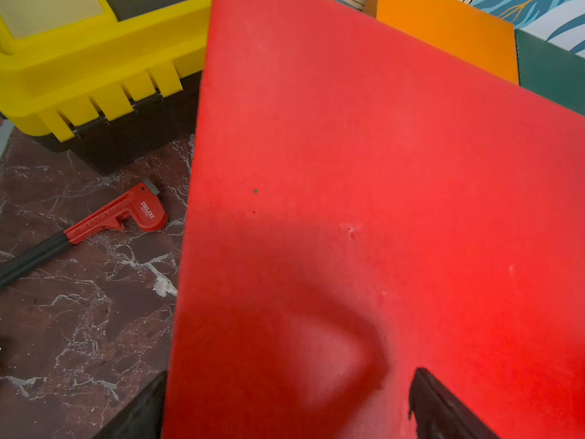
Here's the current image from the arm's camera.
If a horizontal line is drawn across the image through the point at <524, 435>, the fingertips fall above it.
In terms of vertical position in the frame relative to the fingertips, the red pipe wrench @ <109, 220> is further up.
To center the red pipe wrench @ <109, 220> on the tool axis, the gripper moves 23.1 cm to the left and 5.5 cm down.
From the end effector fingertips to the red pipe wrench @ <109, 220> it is 33.9 cm.
